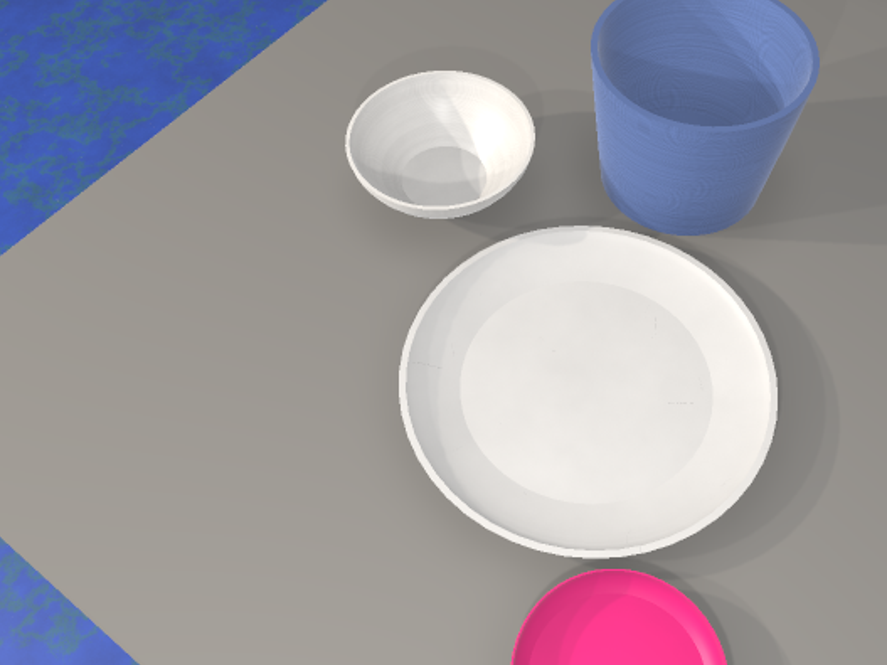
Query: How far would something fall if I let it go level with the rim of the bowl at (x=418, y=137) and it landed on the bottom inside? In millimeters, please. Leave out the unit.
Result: 45
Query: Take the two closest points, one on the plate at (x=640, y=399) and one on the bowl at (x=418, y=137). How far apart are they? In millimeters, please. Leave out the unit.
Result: 26
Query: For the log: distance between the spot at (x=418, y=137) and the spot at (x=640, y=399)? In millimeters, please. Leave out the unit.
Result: 272
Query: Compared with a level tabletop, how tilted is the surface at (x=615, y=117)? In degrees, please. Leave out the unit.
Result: 83
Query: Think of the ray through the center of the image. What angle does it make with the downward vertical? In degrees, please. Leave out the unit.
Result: 32
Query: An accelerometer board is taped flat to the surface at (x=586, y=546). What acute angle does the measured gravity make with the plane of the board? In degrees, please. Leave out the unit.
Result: 61
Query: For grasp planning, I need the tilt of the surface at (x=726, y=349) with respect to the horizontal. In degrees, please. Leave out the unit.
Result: 18
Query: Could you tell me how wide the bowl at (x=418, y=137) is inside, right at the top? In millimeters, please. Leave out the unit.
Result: 131
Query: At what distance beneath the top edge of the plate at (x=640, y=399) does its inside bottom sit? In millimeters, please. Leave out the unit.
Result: 14
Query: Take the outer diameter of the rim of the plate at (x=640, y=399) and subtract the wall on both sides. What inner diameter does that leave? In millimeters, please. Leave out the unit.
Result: 232
